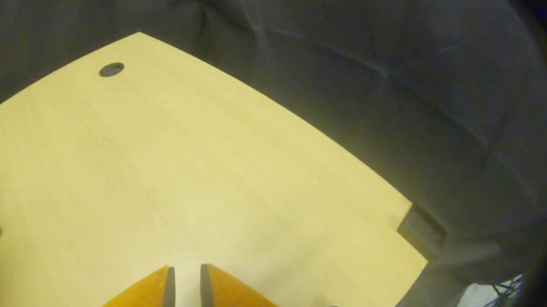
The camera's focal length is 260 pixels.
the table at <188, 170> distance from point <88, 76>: 35.7 cm
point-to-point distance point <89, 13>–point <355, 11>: 63.2 cm
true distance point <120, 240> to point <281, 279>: 17.1 cm
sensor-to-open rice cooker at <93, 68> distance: Open rice cooker not visible
